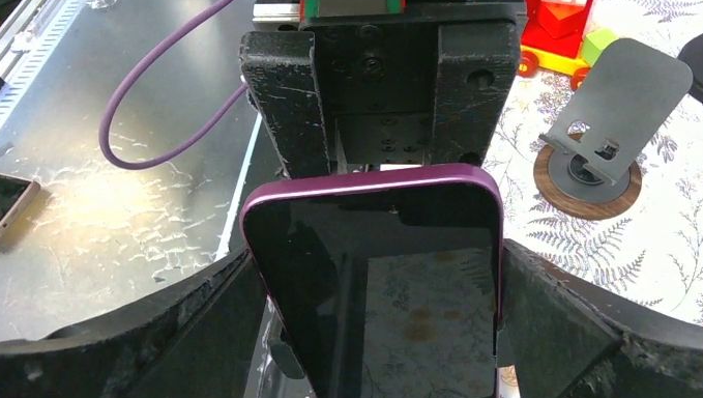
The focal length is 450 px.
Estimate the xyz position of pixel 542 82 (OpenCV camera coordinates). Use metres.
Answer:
(0.206, -0.126, 0.468)

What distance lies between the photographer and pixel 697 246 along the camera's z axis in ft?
1.144

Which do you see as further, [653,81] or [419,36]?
[653,81]

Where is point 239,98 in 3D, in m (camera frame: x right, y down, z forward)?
(-0.130, -0.117, 0.533)

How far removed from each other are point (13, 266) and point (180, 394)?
478 mm

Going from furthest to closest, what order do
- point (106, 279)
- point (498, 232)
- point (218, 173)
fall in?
point (218, 173) > point (106, 279) > point (498, 232)

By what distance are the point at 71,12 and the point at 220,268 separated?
765mm

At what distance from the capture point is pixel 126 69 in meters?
0.601

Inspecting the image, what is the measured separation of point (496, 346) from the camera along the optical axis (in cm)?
13.6

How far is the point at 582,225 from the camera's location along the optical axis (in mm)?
377

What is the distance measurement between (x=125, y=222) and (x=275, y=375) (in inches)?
9.06

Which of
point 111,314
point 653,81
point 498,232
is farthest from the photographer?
point 653,81

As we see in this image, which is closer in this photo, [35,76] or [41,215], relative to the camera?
[41,215]

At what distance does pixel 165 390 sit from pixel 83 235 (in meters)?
0.451

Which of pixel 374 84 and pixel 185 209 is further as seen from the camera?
pixel 185 209

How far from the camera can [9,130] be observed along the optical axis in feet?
1.888

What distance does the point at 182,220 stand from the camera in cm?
45.4

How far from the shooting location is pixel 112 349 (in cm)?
6.7

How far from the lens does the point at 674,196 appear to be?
14.77 inches

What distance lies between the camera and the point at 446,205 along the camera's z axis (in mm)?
113

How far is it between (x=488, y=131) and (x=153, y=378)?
10.9cm

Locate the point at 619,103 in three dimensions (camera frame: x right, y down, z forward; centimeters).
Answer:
(20.6, -7.4, 32.7)

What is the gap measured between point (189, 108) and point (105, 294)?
0.750 feet
